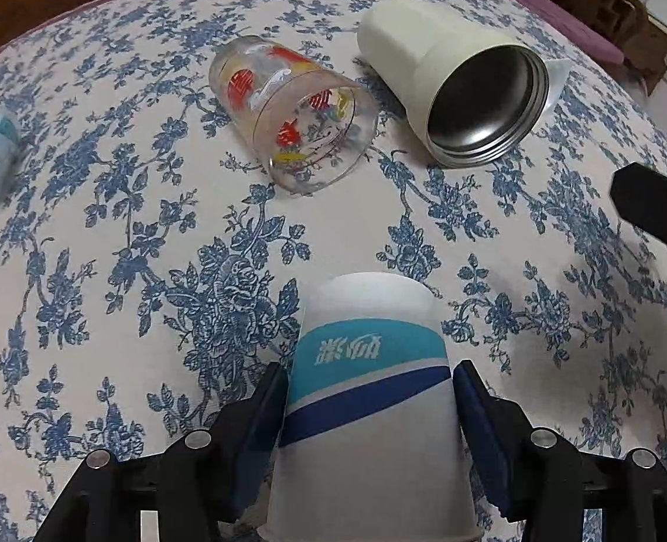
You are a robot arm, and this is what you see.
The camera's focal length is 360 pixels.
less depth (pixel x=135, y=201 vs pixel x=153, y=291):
pixel x=153, y=291
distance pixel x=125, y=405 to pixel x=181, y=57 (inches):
11.4
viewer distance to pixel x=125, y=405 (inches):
5.4
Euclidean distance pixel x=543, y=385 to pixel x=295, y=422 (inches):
5.1
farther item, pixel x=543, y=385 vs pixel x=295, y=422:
pixel x=543, y=385
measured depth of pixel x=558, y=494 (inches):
1.9
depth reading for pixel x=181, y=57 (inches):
10.5
